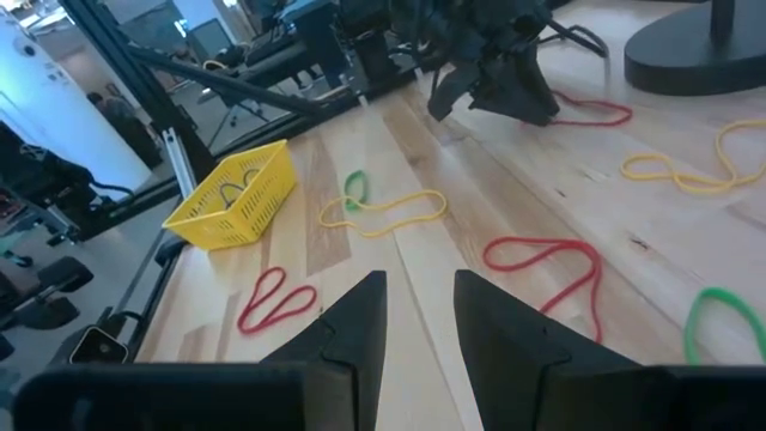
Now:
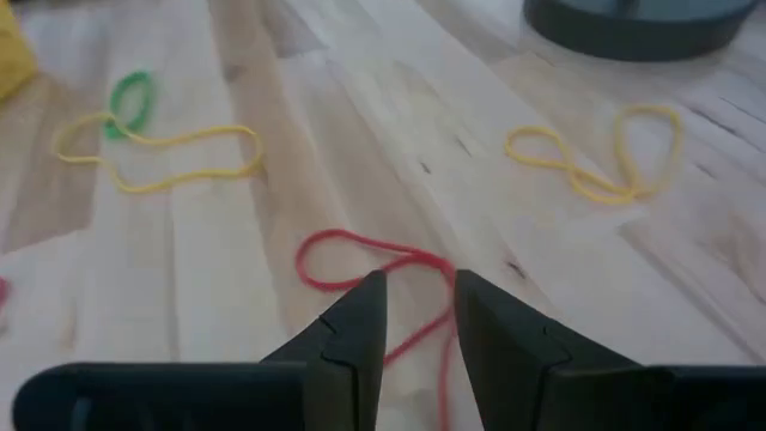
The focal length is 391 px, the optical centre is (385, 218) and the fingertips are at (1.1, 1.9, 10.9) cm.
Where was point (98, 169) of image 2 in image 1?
[347, 228]
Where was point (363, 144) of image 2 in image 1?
[514, 187]
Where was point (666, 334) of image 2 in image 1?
out of view
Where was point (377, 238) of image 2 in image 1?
[535, 238]
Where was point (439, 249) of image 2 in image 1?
[580, 238]
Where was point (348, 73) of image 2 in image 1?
[495, 146]
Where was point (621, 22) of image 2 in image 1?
[713, 67]
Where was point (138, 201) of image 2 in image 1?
[375, 241]
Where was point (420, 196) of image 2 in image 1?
[560, 211]
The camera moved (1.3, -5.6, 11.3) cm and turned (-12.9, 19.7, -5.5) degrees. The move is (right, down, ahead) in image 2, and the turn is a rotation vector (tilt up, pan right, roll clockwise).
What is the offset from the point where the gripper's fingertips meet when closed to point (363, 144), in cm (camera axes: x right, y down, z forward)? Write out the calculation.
In image 1: (514, 187)
Lens distortion: small
With the camera's turn undone = (514, 187) rotated by (12.9, -19.7, 5.5) degrees = (384, 105)
Parallax in y = 105 - 144 = -39 px
Pixels from centre = 105 - 218 = -113 px
Depth = (focal length * move down - pixels from centre * move ahead) / parallax = (391 * (-5.6) - (-113) * 11.3) / (-39) = (-2189.6 - (-1276.9)) / (-39) = -912.7 / (-39) = 23.4 cm
Right of the camera = (x - centre x) * depth / focal length = (363 - 385) * 23.4 / 391 = -1.3 cm
Down from the camera = (y - centre y) * depth / focal length = (144 - 218) * 23.4 / 391 = -4.4 cm
From the fingertips = (right, down, depth) - fingertips = (-1.3, -4.4, 23.4) - (1.1, 1.9, 10.9) = (-2.4, -6.3, 12.5) cm
Between the fingers? no
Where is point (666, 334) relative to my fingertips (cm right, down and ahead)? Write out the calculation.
In image 1: out of view, so can't triangulate
Depth: about 14.9 cm
Right of the camera = (x - centre x) * depth / focal length = (666 - 385) * 14.9 / 391 = 10.7 cm
Down from the camera = (y - centre y) * depth / focal length = (334 - 218) * 14.9 / 391 = 4.4 cm
From the fingertips = (right, down, depth) - fingertips = (10.7, 4.4, 14.9) - (1.1, 1.9, 10.9) = (9.6, 2.5, 4.0) cm
Between the fingers? no
